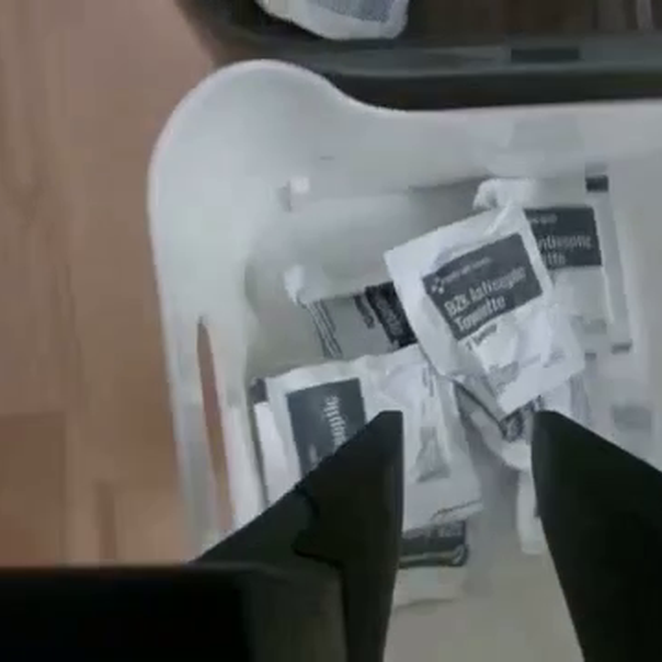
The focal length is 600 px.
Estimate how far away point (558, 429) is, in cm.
9.5
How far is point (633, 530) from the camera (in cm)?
6.7
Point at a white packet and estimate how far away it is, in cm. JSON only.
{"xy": [471, 278], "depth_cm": 16.4}
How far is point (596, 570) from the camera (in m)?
0.08
